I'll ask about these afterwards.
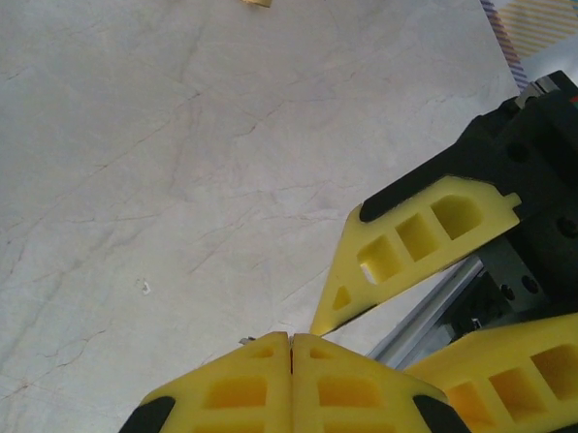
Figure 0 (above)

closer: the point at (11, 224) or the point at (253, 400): The point at (253, 400)
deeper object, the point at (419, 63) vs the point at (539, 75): The point at (539, 75)
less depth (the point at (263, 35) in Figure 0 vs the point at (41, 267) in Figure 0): The point at (41, 267) in Figure 0
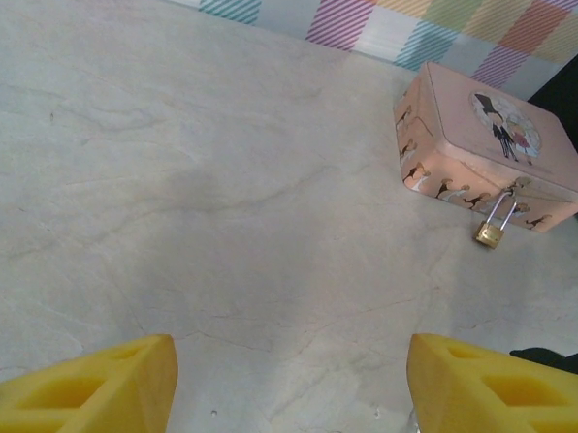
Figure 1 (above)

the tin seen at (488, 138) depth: 0.467 m
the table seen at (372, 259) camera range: 0.409 m
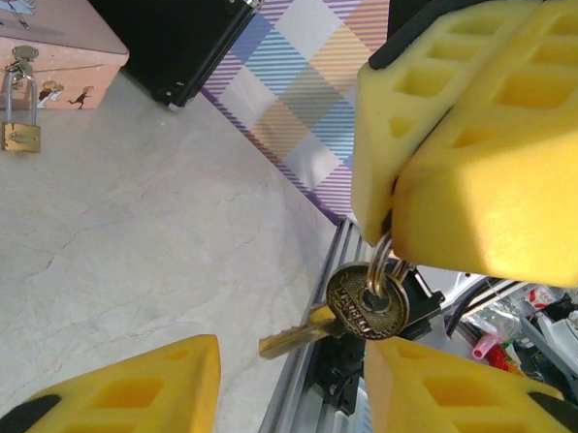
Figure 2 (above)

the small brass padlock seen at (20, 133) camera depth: 0.348 m
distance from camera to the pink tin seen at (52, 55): 0.359 m
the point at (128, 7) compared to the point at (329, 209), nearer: The point at (128, 7)
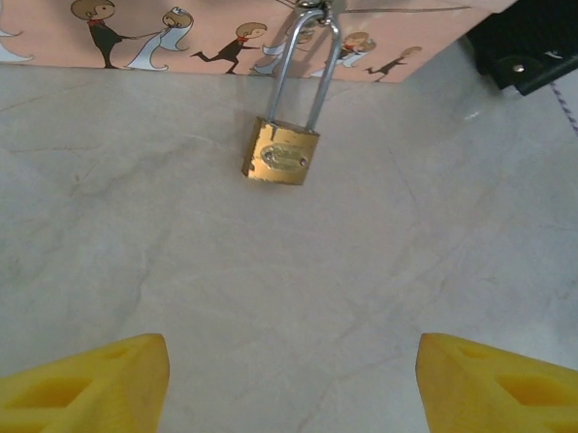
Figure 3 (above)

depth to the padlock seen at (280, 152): 0.165 m
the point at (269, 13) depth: 0.147 m
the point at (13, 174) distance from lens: 0.127 m
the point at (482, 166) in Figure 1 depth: 0.447 m
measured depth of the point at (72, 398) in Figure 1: 0.072 m
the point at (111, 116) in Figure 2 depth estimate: 0.479 m
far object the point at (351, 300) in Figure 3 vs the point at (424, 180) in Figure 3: The point at (424, 180) in Figure 3
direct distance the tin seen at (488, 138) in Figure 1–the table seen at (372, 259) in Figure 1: 0.220 m
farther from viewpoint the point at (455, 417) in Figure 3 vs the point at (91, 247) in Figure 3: The point at (91, 247) in Figure 3
